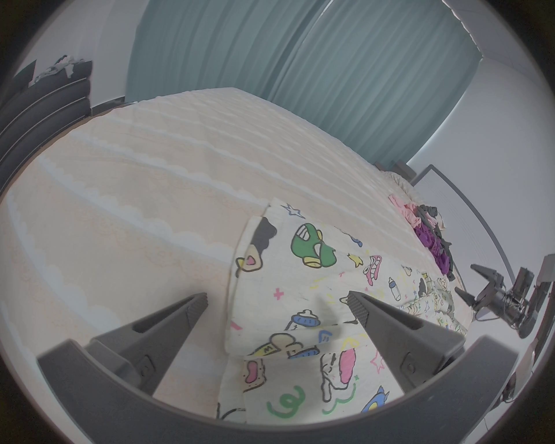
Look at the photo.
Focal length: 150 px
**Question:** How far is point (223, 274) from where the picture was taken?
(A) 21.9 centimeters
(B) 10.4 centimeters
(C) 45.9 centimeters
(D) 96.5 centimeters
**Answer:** B

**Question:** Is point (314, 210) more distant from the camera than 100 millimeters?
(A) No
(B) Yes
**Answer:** B

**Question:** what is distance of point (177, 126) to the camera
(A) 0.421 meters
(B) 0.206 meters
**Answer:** B

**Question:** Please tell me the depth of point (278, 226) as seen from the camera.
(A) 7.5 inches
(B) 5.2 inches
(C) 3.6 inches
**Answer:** B

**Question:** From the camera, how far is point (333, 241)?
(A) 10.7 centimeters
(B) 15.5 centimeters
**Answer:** B

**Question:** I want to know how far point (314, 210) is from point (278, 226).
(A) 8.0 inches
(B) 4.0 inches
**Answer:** B

